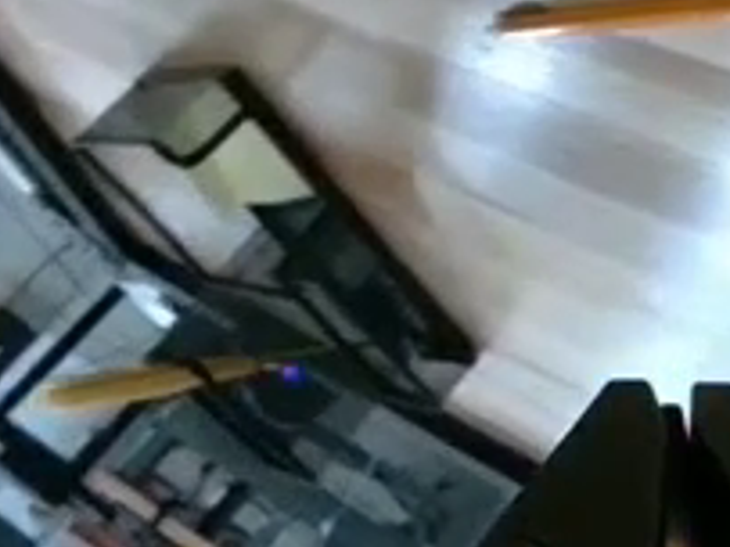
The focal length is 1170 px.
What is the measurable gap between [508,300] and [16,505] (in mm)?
4280

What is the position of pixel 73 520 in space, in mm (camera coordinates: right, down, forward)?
(-980, 854, 4341)

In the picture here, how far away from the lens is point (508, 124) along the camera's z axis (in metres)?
0.408

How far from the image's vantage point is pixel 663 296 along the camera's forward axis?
1.411 feet

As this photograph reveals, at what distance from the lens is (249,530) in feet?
13.758

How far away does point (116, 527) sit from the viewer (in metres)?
4.273

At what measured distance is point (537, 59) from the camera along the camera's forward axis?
0.362 m

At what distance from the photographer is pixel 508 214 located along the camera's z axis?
46.5 cm

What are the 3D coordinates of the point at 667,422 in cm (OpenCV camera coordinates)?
(2.5, 1.2, 9.3)

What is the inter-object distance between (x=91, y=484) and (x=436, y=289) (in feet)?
13.081

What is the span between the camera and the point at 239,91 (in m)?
0.540

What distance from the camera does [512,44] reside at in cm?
36.6

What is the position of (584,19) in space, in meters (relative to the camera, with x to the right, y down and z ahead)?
(0.062, -0.072, 0.323)

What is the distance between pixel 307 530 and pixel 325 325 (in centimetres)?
361.8

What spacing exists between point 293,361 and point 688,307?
265 millimetres

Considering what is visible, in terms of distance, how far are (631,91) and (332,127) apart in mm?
201

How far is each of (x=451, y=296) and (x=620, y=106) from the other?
0.806ft

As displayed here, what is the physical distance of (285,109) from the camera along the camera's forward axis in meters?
0.535
